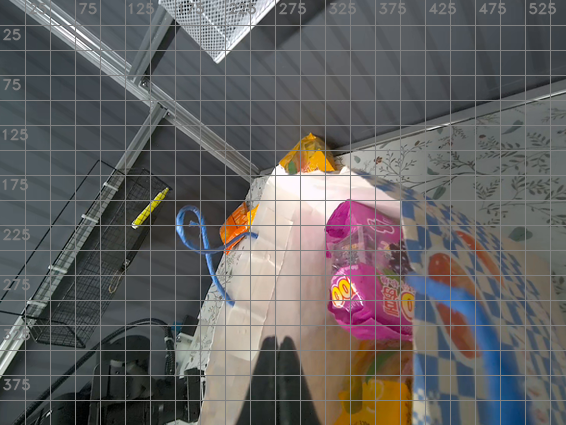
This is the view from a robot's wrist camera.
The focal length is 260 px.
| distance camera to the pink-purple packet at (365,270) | 25 cm |
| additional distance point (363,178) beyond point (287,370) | 14 cm |
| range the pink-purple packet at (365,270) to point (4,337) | 76 cm |
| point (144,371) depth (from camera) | 36 cm |
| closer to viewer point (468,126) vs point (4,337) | point (468,126) |
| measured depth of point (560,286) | 29 cm |
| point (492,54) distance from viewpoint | 39 cm |
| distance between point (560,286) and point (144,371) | 52 cm |
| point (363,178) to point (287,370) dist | 17 cm |
